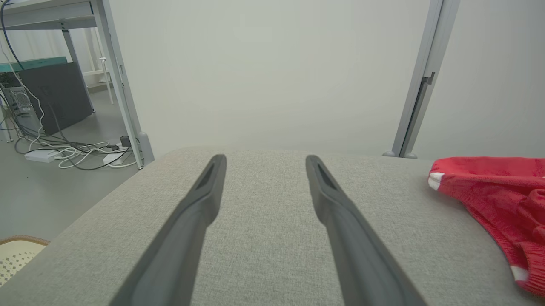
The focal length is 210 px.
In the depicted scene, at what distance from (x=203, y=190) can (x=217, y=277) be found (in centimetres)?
17.0

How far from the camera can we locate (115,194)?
1.135 ft

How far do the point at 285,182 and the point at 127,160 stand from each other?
1.189m

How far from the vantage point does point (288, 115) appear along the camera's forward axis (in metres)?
0.724

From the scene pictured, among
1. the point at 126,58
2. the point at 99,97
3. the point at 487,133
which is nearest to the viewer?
the point at 487,133

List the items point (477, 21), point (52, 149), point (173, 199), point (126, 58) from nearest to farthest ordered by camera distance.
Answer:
point (173, 199) < point (477, 21) < point (126, 58) < point (52, 149)

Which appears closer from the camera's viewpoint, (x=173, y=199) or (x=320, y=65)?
(x=173, y=199)

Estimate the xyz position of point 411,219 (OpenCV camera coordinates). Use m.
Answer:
(0.177, 0.092, 0.261)

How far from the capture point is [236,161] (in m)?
0.413

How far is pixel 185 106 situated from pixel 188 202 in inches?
31.18

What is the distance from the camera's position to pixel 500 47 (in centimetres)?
52.4

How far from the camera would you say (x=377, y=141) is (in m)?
0.705

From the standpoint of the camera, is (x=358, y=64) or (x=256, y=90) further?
(x=256, y=90)

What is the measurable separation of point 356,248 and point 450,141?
0.818 meters

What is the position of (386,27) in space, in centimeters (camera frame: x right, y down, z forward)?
(31.2, -33.1, 56.0)

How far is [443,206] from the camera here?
0.925ft

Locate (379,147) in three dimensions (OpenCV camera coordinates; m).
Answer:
(0.365, -0.001, 0.713)

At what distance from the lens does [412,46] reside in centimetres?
56.8

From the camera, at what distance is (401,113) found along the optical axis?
65.2 cm

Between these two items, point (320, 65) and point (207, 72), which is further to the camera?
point (207, 72)

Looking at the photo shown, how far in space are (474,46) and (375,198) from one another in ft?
1.909

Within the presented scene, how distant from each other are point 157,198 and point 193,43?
1.839 ft

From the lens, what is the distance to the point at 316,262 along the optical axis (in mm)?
215
